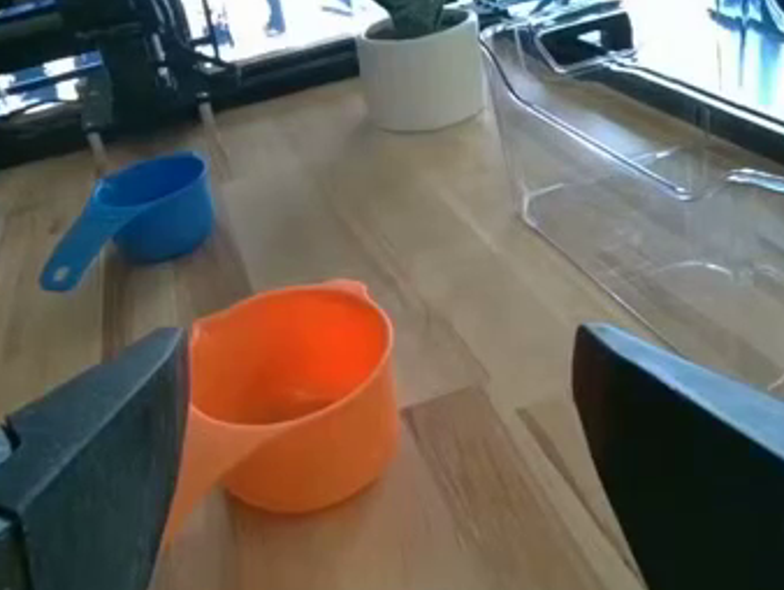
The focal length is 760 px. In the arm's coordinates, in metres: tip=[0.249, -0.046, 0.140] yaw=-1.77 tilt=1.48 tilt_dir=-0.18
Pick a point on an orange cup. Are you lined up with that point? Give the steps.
Orange cup: pixel (293, 386)
Spot straight below the gripper: below the image
Error right in the image ≈ -0.047 m
Error up in the image ≈ 0.176 m
Image right, in the arm's axes = (cos(yaw), sin(yaw)) = (cos(-1.77), sin(-1.77)) = (-0.198, -0.980)
Image up, in the arm's axes = (-sin(yaw), cos(yaw)) = (0.980, -0.198)
Move = error right * image right + error up * image up = -0.047 * (-0.198, -0.980) + 0.176 * (0.980, -0.198) = (0.182, 0.011) m
Goal = tip + move = (0.249, -0.046) + (0.182, 0.011) = (0.431, -0.035) m
Distance to move = sqrt(0.182^2 + 0.011^2) = 0.182 m
Lined up (within 0.02 m)? 0.182 >= 0.02, so no
